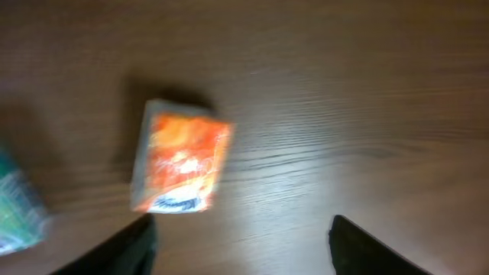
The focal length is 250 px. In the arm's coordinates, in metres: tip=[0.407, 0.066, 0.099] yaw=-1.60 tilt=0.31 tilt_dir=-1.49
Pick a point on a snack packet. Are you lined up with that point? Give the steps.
Snack packet: at (184, 140)
Going straight down, the gripper lands at: (207, 146)
Offset right in the picture ≈ -0.014 m
Offset up in the picture ≈ 0.006 m
Picture right, in the arm's axes = (cos(yaw), sin(yaw)) = (cos(-1.60), sin(-1.60)) = (-0.029, -1.000)
Picture up, in the arm's axes = (-sin(yaw), cos(yaw)) = (1.000, -0.029)
Move = offset right · picture right + offset up · picture up = -0.014 · (-0.029, -1.000) + 0.006 · (1.000, -0.029) = (0.006, 0.014) m
New position = tip + move = (0.407, 0.066) + (0.006, 0.014) = (0.413, 0.080) m
Length of the move = √(0.006² + 0.014²) = 0.015 m
Lined up (within 0.02 m)? 0.015 < 0.02, so yes
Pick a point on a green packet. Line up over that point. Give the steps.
Green packet: at (23, 212)
Going straight down, the gripper lands at: (207, 146)
Offset right in the picture ≈ -0.114 m
Offset up in the picture ≈ -0.033 m
Picture right, in the arm's axes = (cos(yaw), sin(yaw)) = (cos(-1.60), sin(-1.60)) = (-0.029, -1.000)
Picture up, in the arm's axes = (-sin(yaw), cos(yaw)) = (1.000, -0.029)
Move = offset right · picture right + offset up · picture up = -0.114 · (-0.029, -1.000) + (-0.033) · (1.000, -0.029) = (-0.030, 0.115) m
New position = tip + move = (0.407, 0.066) + (-0.030, 0.115) = (0.377, 0.181) m
Length of the move = √((-0.030)² + 0.115²) = 0.119 m
Lined up to begin with (within 0.02 m)? 0.119 ≥ 0.02, so no
